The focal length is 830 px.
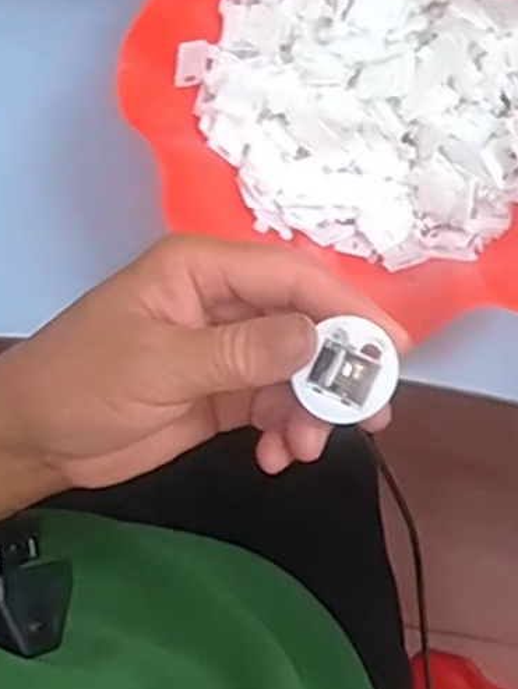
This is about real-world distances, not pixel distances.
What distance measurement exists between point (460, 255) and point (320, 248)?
6.3 centimetres

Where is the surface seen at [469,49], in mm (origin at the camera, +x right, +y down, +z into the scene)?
(97, -136, 368)

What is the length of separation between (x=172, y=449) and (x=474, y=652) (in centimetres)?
89.5

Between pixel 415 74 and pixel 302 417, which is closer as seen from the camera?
pixel 302 417

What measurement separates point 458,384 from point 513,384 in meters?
0.026

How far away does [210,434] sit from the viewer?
0.306 metres

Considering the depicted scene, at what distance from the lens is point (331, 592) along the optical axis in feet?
1.776

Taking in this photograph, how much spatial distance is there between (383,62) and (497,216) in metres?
0.090

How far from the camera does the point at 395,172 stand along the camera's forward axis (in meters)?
0.387

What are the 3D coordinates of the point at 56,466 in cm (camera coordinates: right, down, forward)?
(-6.6, 3.9, 28.5)

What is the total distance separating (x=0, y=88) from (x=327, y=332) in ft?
0.951

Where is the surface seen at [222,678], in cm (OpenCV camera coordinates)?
(-1.4, 13.3, 35.2)

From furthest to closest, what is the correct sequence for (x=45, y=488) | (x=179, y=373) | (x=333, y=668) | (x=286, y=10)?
(x=333, y=668), (x=286, y=10), (x=45, y=488), (x=179, y=373)

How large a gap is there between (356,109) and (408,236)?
0.210 feet

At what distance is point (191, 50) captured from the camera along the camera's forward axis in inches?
14.21

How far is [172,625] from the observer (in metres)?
0.380

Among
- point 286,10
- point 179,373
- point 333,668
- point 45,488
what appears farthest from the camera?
point 333,668

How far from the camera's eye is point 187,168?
1.176ft

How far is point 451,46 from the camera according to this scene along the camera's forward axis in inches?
14.57

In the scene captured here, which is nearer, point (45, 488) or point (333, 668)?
point (45, 488)

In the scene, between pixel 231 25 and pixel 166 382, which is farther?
pixel 231 25

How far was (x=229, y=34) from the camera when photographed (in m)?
0.373

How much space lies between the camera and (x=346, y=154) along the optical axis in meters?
0.385
